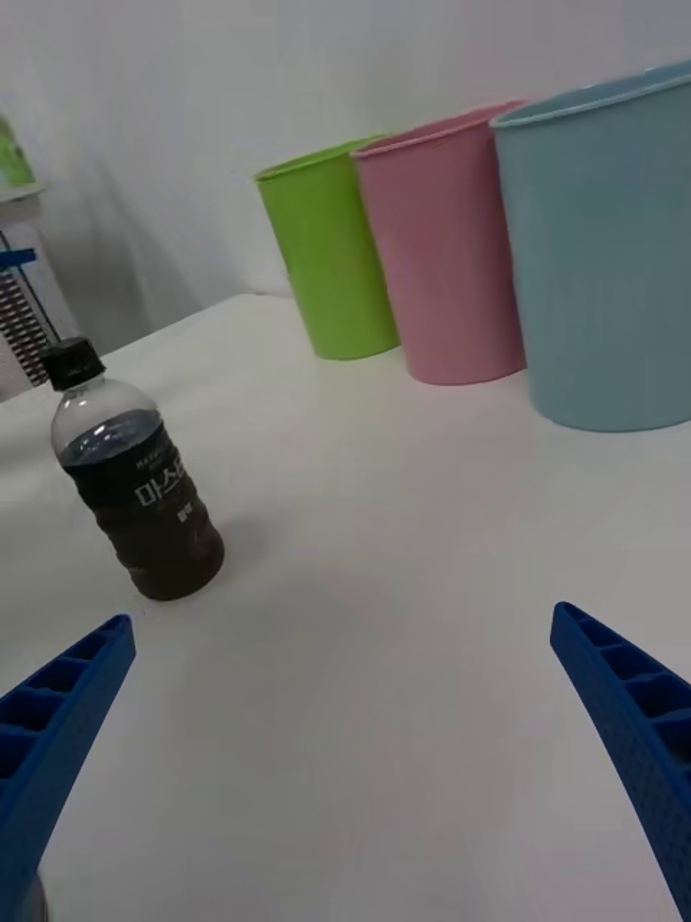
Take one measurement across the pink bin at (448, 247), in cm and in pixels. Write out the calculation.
True size ≈ 26.9 cm
Edge pixels: (436, 123), (490, 381)
Size in the image = √((490 − 436)² + (381 − 123)²) = 264 px
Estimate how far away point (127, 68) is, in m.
1.075
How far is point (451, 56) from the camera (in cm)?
56.2
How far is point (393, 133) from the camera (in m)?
0.666
